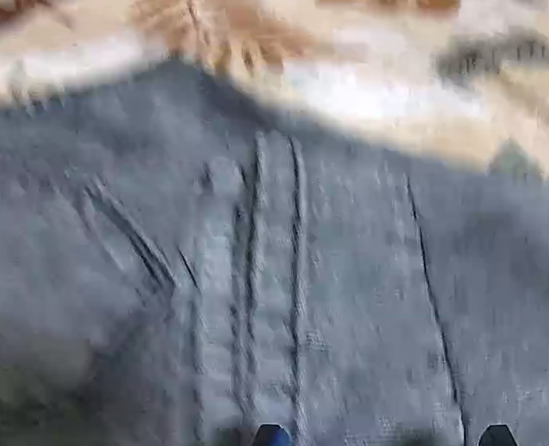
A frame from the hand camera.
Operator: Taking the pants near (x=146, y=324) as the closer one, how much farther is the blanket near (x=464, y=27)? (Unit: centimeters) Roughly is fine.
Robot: 20 cm
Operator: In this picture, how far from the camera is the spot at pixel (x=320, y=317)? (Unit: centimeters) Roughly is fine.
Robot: 16 cm
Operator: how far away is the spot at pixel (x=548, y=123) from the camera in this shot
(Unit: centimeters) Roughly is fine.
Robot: 28 cm
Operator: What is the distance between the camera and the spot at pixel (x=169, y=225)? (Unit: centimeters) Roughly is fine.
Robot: 18 cm
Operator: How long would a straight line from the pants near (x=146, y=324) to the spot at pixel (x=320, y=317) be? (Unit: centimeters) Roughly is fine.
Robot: 6 cm
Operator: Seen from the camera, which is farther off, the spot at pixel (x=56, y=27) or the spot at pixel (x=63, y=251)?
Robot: the spot at pixel (x=56, y=27)
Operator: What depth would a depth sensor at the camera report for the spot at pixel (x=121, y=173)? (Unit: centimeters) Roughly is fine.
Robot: 20 cm
